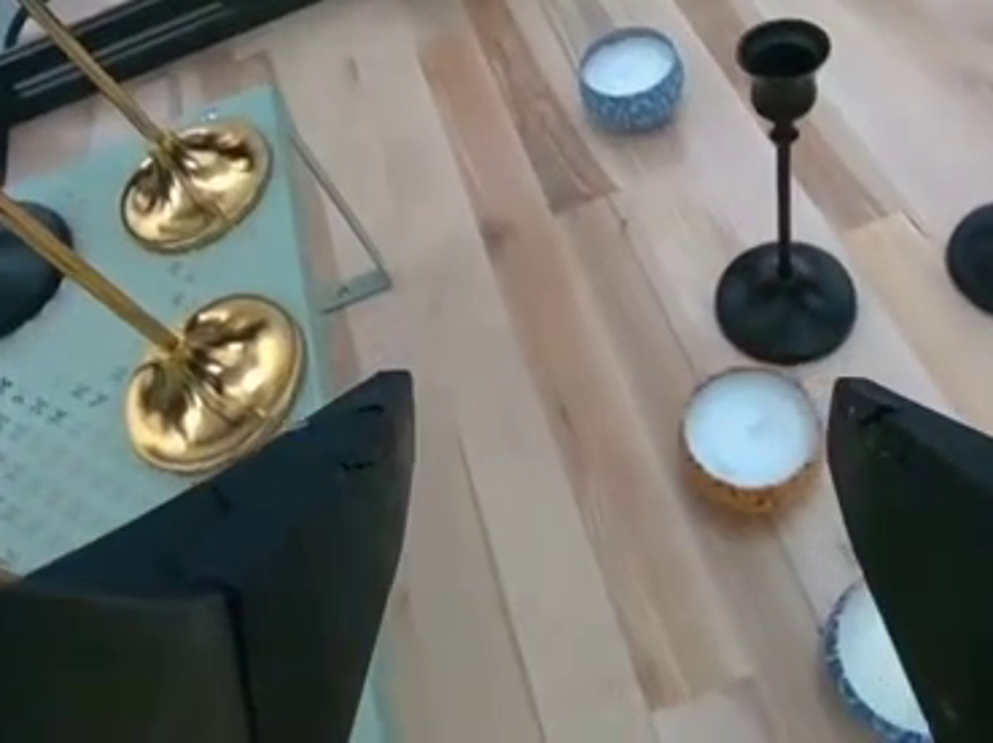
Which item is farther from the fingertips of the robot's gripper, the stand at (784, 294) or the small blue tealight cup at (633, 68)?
small blue tealight cup
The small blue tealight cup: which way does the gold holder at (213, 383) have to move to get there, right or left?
right
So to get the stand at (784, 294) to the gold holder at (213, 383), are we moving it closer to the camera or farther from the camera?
closer
